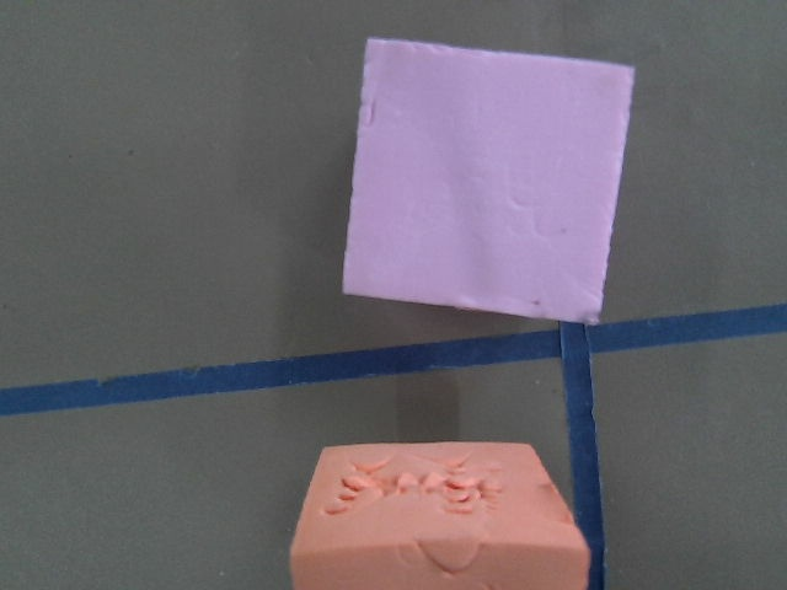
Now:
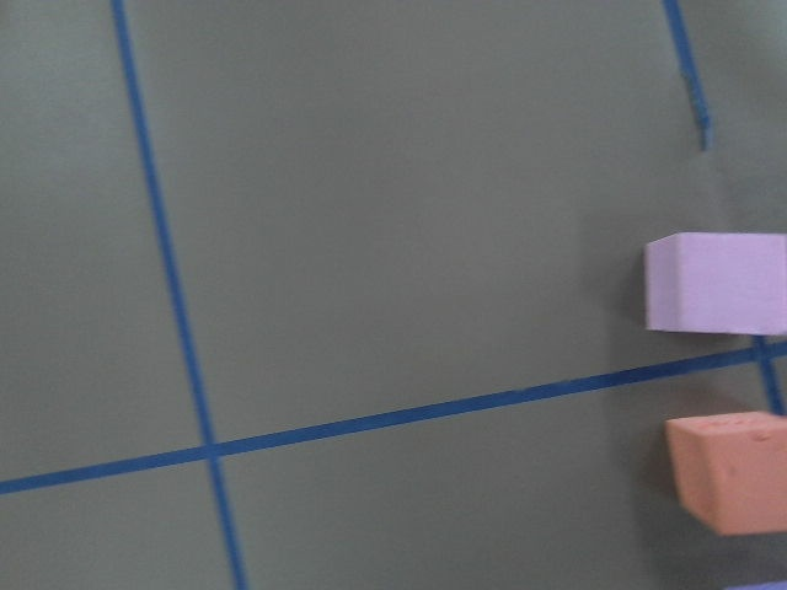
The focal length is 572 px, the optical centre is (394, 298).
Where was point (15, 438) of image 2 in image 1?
out of view
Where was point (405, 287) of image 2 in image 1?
out of view
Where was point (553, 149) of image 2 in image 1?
out of view
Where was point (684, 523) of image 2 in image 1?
out of view
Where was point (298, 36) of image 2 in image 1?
out of view
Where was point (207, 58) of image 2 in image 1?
out of view
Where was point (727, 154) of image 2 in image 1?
out of view
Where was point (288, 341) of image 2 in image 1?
out of view
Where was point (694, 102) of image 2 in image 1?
out of view
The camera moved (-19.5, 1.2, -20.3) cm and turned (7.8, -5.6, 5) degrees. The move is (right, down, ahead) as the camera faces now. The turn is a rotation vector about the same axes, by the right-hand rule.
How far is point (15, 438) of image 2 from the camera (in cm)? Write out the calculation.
Same point in image 1: out of view, so can't triangulate
Estimated depth ≈ 44.6 cm
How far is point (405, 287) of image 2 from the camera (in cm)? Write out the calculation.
Same point in image 1: out of view, so can't triangulate
Estimated depth ≈ 41.6 cm
